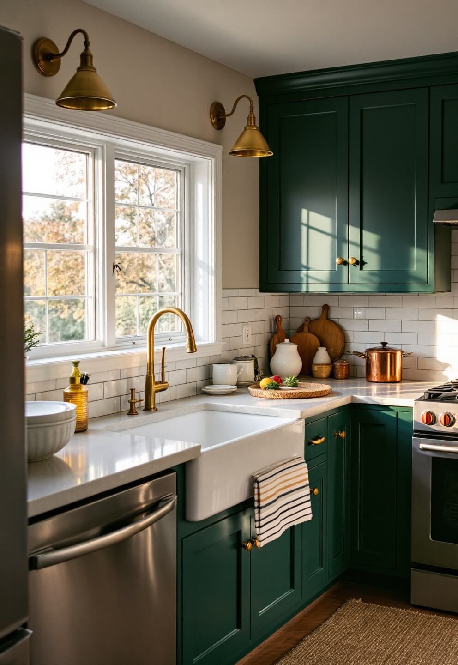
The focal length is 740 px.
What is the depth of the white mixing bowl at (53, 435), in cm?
223.6
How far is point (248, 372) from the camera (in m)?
4.000
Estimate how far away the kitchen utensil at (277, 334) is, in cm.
447.3
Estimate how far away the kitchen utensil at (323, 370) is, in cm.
432.8
